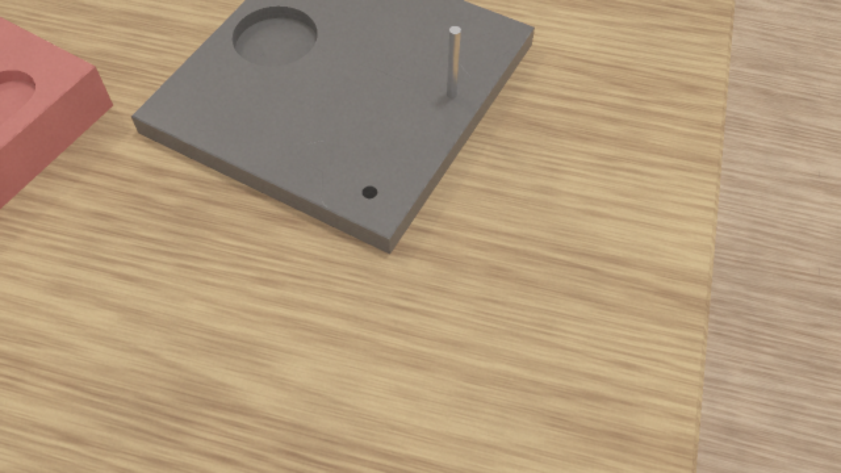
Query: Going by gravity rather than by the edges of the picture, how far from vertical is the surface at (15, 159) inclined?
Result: 0°
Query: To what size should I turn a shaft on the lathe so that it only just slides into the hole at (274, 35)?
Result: 3.5 centimetres
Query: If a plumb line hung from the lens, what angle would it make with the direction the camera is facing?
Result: 33°
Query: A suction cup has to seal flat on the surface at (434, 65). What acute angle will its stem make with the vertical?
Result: 0°
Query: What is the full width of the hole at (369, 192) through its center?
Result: 0.6 centimetres
